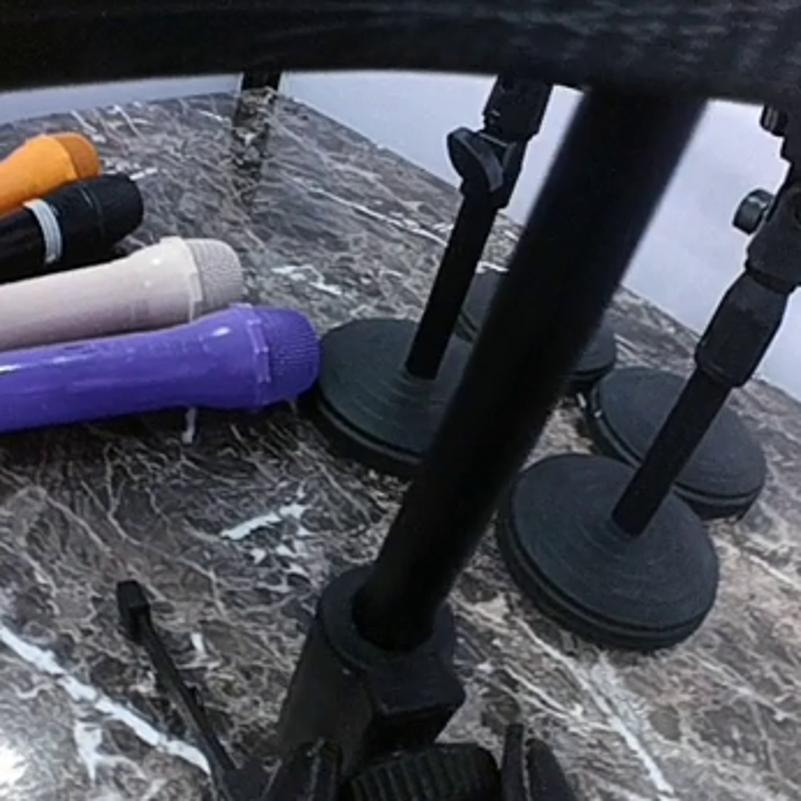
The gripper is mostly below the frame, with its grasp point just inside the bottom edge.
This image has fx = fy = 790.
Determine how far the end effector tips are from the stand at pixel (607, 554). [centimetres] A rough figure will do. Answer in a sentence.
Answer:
Distance from the claw tips to the stand at pixel (607, 554) is estimated at 24 centimetres.
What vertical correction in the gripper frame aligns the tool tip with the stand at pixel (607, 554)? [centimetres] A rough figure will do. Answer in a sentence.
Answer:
In the gripper frame, the vertical correction needed to align with the stand at pixel (607, 554) is 12 centimetres down.
